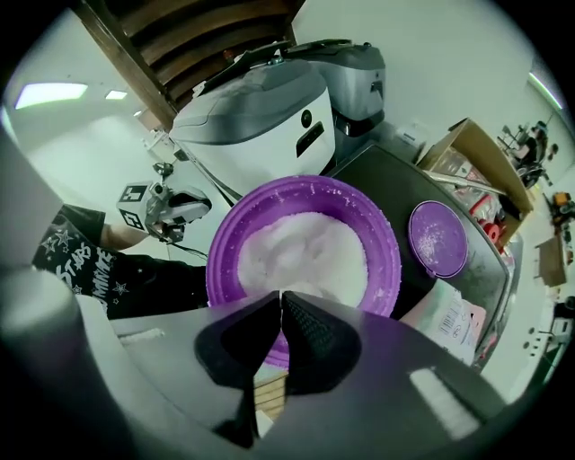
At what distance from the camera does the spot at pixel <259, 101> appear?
~0.237m
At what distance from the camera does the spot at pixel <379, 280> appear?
~0.099m
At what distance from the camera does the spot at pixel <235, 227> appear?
~0.148m
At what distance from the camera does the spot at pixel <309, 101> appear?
~0.303m
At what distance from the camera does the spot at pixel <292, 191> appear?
~0.149m
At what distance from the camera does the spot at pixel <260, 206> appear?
~0.155m
